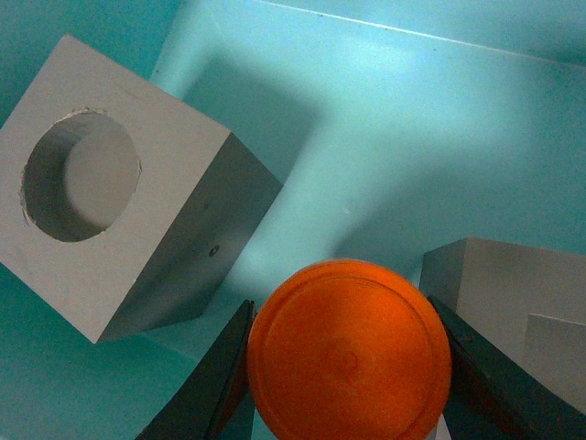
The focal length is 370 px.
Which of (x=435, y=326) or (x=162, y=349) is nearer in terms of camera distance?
(x=435, y=326)

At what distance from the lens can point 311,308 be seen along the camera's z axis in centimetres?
8.4

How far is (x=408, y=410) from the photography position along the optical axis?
79 millimetres

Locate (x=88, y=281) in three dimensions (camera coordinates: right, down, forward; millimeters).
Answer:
(-76, 21, 133)

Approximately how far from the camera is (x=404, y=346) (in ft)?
0.266

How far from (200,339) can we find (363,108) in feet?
0.529

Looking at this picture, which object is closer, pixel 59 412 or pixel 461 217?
pixel 59 412

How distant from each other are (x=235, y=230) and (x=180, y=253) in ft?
0.132

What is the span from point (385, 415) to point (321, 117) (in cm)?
17.0

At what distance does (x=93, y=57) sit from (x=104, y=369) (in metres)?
0.136

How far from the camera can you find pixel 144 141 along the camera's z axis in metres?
0.137

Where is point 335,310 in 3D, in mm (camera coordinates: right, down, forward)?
(10, 20, 83)

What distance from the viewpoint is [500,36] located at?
0.192 metres

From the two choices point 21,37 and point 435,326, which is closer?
point 435,326

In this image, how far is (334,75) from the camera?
0.216m

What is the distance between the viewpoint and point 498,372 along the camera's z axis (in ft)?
0.228

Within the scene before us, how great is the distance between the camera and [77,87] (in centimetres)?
14.8
